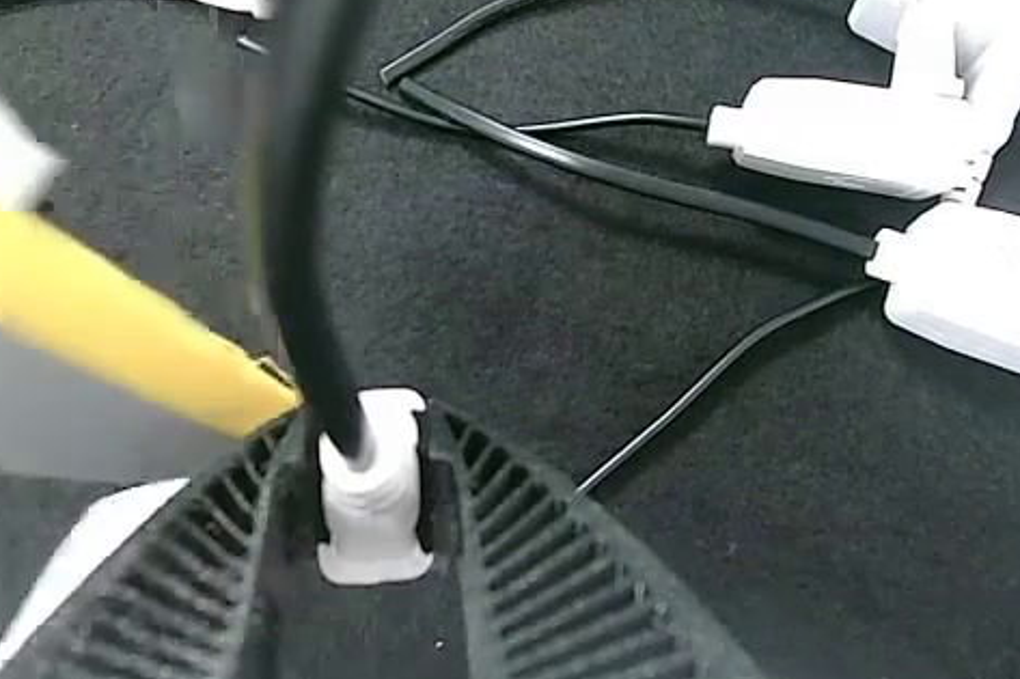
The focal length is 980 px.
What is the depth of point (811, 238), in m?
0.240
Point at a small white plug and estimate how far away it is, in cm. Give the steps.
Position in the image: (371, 503)
Edge pixels: (366, 392), (376, 582)
Span in pixels = sqrt((376 - 366)^2 + (582 - 392)^2) = 190 px
True span ≈ 2.7 cm
Distance = focal length * true span / span in pixels = 980 * 2.7 / 190 = 13.9 cm
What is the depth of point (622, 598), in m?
0.097
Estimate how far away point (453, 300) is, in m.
0.243
